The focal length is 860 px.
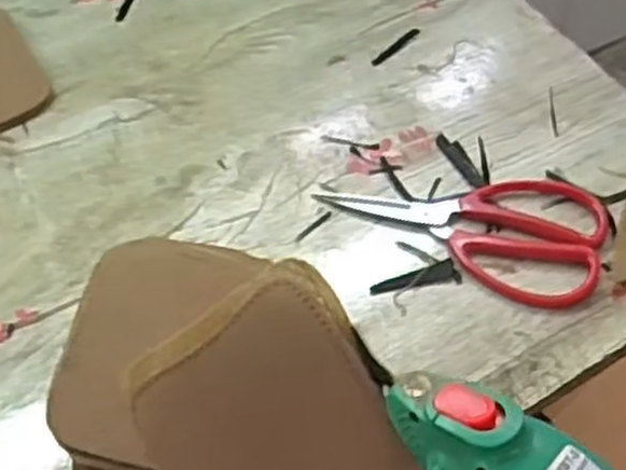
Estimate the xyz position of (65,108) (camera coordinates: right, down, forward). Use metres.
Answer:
(-0.177, -0.091, 0.670)

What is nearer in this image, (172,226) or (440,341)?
(440,341)

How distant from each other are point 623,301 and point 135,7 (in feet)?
1.52

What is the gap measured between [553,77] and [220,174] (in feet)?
0.88

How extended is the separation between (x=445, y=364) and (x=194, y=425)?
8.44 inches

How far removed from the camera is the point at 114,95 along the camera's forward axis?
0.68m

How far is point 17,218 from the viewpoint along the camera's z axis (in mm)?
604

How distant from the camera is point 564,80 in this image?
0.66m

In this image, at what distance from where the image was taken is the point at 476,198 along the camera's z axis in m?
0.58

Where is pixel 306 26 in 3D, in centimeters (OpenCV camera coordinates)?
(-0.2, -16.7, 71.4)

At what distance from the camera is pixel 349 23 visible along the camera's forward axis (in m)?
0.72

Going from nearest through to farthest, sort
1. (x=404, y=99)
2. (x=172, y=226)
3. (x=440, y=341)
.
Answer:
(x=440, y=341)
(x=172, y=226)
(x=404, y=99)

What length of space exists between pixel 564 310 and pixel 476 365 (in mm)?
67

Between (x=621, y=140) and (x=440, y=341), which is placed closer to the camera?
(x=440, y=341)

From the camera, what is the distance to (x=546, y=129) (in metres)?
0.63

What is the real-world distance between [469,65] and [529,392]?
11.60 inches

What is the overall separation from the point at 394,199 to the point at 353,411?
292 millimetres

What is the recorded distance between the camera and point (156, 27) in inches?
28.55

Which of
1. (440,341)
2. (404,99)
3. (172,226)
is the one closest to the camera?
(440,341)

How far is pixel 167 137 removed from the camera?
2.108 feet

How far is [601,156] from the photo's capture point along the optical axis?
1.972 ft

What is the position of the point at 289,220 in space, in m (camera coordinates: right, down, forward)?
(-0.014, -0.009, 0.583)
